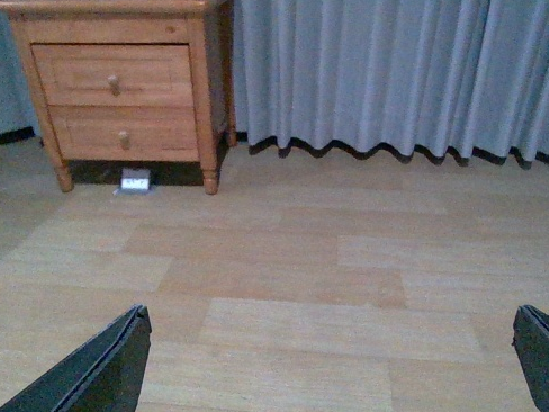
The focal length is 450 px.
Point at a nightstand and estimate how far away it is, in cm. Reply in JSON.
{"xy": [128, 74], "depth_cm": 108.5}
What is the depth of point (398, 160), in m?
1.50
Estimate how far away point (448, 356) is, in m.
0.80
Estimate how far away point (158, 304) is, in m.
0.91
